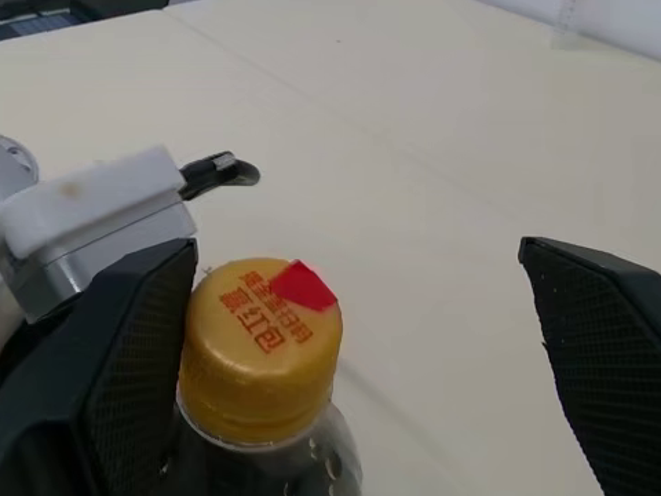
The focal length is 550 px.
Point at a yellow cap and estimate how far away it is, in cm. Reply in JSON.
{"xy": [260, 354], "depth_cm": 8.9}
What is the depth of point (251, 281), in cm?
10.1
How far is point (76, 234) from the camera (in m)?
0.126
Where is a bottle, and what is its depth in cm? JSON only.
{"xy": [260, 462], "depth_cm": 10.1}
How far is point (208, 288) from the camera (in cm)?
9.7
